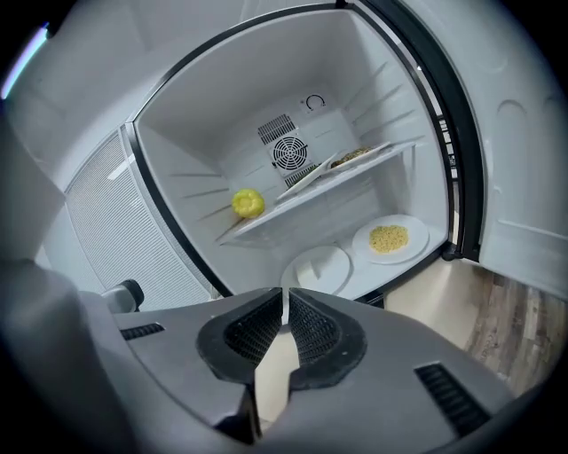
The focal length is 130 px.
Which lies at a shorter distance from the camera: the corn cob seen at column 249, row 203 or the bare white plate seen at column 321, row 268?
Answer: The closer one is the corn cob.
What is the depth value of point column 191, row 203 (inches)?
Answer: Estimated at 7.1 inches.
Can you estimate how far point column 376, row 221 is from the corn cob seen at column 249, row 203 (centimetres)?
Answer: Close to 29.7 centimetres.
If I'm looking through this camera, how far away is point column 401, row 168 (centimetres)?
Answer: The camera is 19.7 centimetres from point column 401, row 168.
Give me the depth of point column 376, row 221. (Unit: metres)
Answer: Close to 0.295 metres.
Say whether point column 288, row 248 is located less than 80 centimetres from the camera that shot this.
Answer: yes
